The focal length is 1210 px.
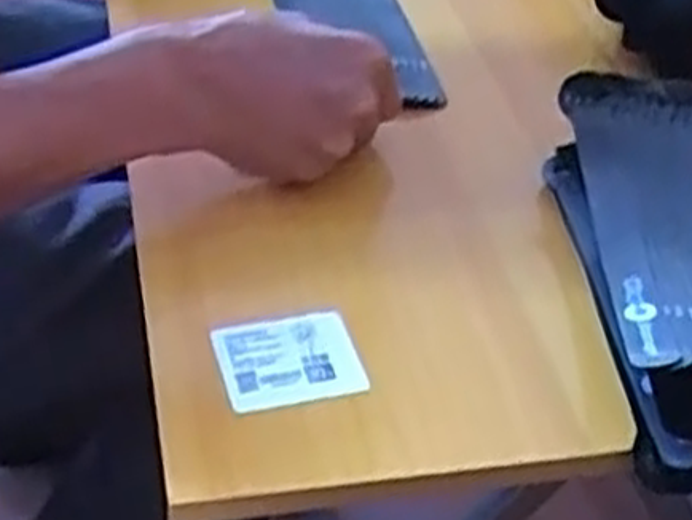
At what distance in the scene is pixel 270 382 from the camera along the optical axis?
0.52m

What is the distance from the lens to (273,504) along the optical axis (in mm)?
479

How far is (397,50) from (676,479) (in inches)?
13.30

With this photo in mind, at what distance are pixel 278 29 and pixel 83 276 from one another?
186mm

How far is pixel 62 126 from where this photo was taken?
525 mm

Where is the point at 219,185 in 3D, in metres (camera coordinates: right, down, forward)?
(-0.064, -0.037, 0.607)

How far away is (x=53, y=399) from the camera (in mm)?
699

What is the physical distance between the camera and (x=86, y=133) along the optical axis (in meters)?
0.54

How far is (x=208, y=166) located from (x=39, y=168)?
9.7 cm

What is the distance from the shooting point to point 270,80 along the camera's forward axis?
582 mm

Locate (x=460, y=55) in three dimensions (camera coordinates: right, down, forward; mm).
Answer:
(82, -148, 873)

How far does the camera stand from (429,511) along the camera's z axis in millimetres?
866

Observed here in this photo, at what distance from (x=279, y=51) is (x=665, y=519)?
547 millimetres

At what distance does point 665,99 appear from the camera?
24.14 inches

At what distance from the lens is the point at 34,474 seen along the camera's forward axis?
1.09 meters

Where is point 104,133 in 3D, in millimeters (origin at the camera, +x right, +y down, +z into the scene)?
(-109, -57, 543)
